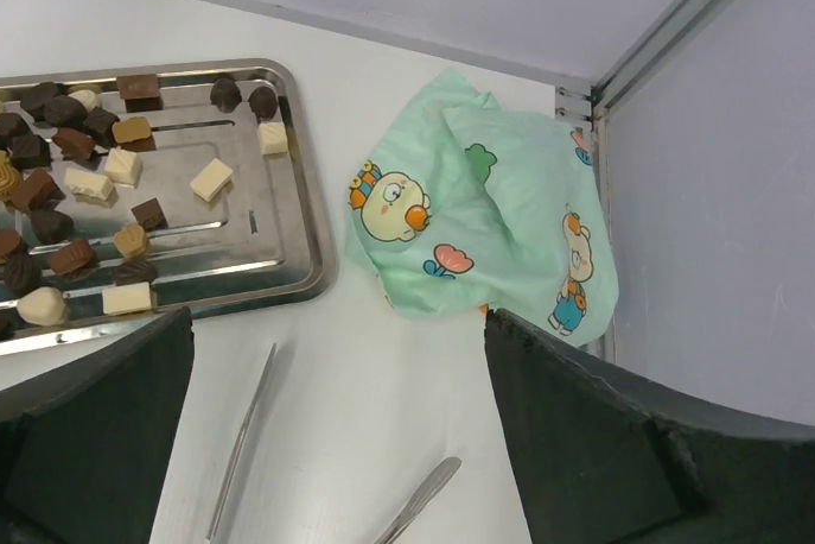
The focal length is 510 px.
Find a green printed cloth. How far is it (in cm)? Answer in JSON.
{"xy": [479, 232], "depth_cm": 43.7}
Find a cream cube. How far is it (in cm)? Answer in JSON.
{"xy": [210, 181], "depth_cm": 45.7}
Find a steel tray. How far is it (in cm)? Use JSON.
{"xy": [242, 253], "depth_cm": 45.3}
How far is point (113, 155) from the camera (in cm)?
45.1
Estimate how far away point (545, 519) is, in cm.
10.6
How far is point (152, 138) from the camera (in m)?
0.479
